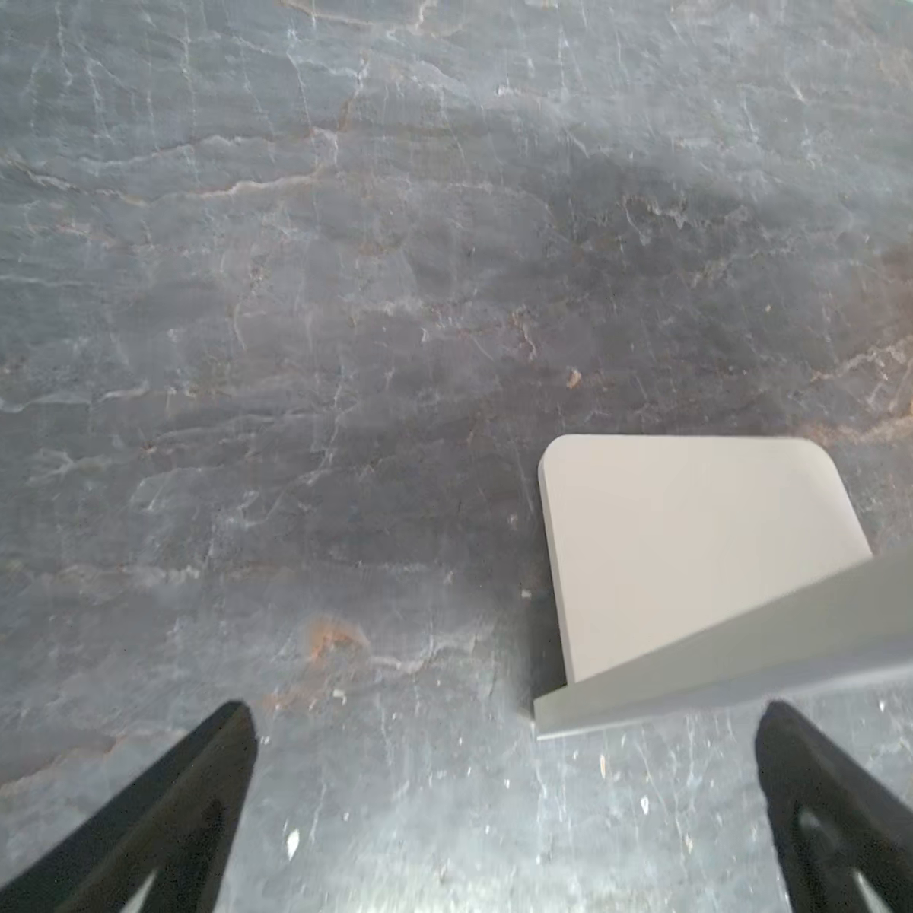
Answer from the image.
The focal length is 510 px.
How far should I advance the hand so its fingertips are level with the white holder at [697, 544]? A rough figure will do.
About 5 in along the axis.
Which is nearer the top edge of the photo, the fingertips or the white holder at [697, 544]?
The white holder at [697, 544] is closer to the top edge than the fingertips.
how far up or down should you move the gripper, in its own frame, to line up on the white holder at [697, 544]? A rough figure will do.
You'd move 2 in down.
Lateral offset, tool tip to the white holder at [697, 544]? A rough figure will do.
3 in to the right or so.
